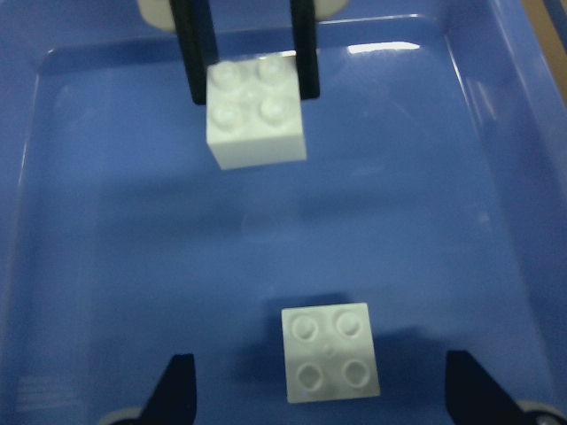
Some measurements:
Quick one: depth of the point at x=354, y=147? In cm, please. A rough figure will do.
19 cm
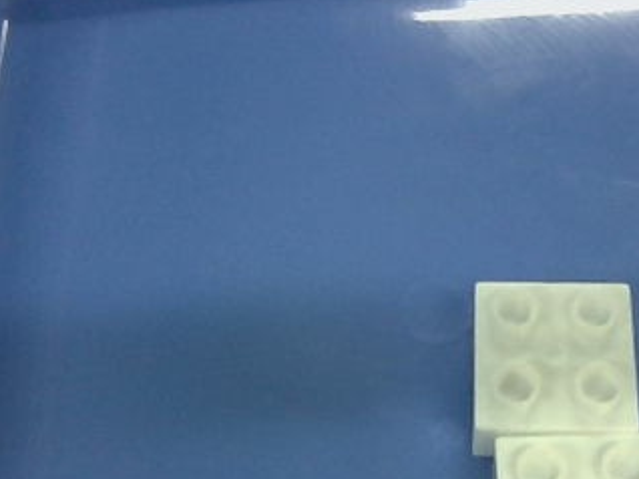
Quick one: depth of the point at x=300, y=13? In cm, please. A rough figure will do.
26 cm
